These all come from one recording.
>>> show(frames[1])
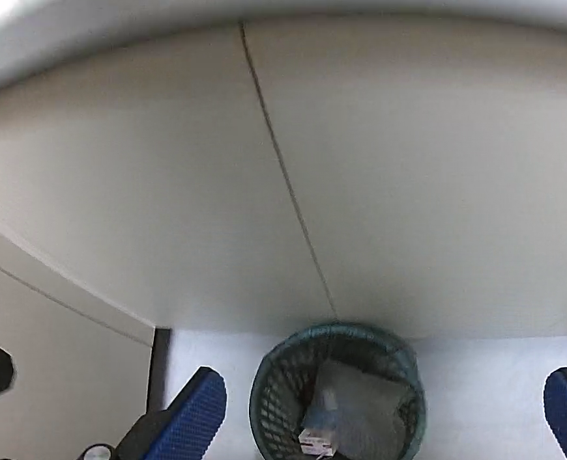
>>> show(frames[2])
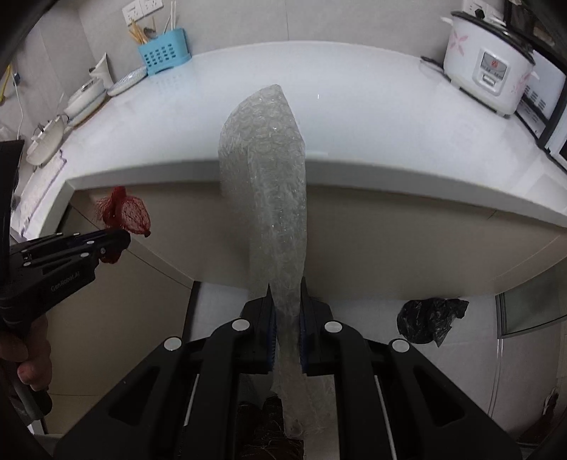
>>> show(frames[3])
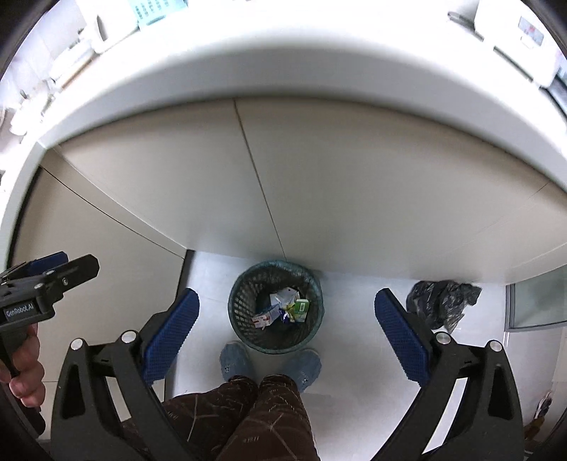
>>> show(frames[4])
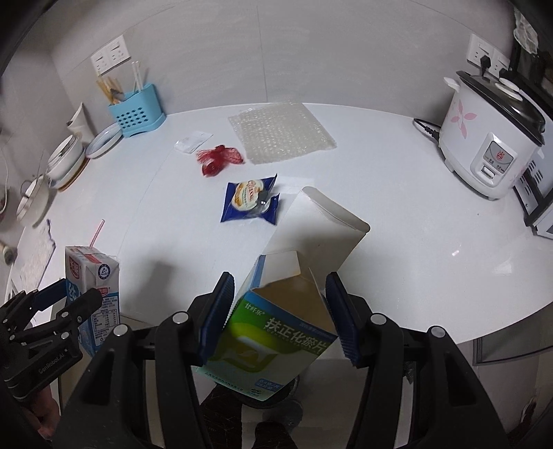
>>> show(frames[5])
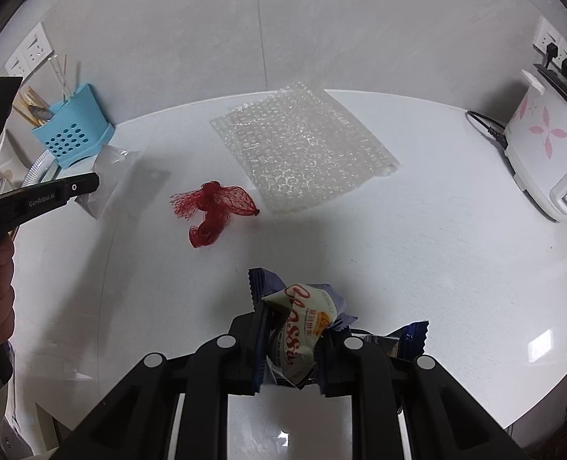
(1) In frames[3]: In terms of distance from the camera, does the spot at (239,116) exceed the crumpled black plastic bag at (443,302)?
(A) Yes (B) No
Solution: (B) No
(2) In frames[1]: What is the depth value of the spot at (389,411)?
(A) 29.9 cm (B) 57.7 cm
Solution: (B) 57.7 cm
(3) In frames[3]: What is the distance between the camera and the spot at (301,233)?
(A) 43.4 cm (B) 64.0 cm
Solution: (A) 43.4 cm
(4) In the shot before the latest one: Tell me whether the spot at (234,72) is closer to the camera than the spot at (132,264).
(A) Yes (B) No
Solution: (B) No
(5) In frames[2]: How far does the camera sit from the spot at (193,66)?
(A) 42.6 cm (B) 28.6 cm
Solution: (A) 42.6 cm
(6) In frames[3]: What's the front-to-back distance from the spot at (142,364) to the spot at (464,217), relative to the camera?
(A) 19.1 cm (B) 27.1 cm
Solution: (A) 19.1 cm
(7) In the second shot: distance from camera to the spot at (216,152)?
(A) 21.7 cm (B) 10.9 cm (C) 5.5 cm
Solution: (A) 21.7 cm
